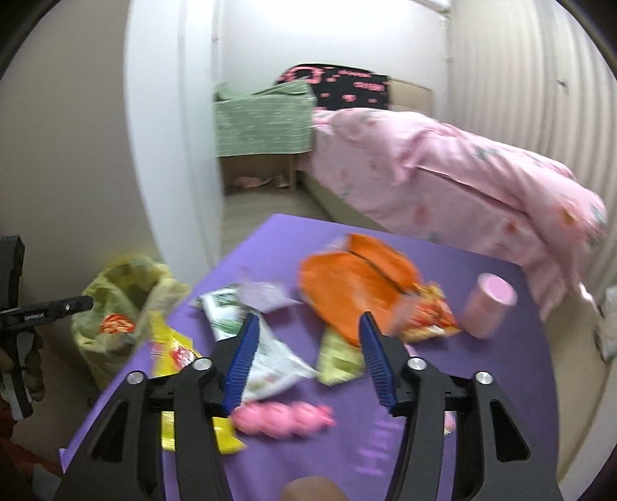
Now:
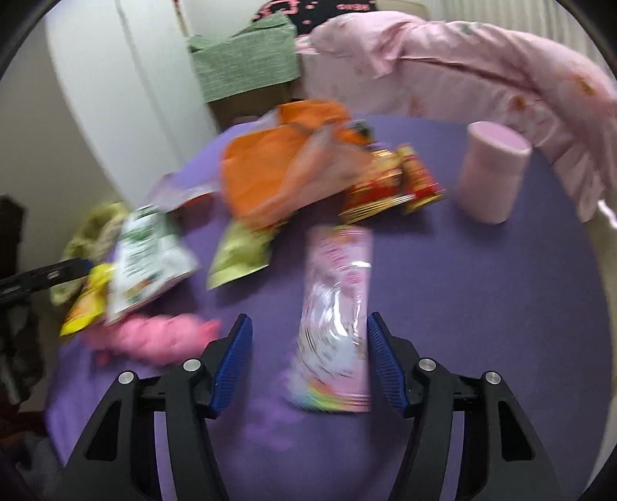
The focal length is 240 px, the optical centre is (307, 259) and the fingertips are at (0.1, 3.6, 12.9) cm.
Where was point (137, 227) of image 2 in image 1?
[228, 318]
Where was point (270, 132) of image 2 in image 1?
[344, 256]
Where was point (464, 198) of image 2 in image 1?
[468, 323]
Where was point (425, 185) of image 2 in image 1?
[449, 322]
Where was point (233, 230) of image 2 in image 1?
[331, 343]
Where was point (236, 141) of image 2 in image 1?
[316, 258]
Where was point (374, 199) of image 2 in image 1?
[418, 327]
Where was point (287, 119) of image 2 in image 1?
[356, 248]
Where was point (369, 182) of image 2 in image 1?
[416, 315]
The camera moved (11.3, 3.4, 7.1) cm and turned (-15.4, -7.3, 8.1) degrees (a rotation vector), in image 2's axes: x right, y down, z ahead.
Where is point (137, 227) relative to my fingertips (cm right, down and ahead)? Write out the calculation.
In image 1: (228, 318)
Lens distortion: too large to triangulate
Depth by eye ≈ 18.7 cm
Right of the camera ≈ -16.3 cm
Down from the camera ≈ -3.1 cm
Offset = (right, down, depth) - fingertips = (-16.3, -3.1, 18.7) - (0.1, 3.6, 12.9) = (-16.4, -6.7, 5.8) cm
Between the fingers? no
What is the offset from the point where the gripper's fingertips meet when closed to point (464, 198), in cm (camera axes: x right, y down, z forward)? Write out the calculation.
In image 1: (468, 323)
Lens distortion: too large to triangulate
Depth by eye ≈ 15.5 cm
Right of the camera ≈ 12.3 cm
Down from the camera ≈ -4.9 cm
Offset = (right, down, depth) - fingertips = (12.3, -4.9, 15.5) - (0.1, 3.6, 12.9) = (12.2, -8.5, 2.6) cm
Between the fingers? no
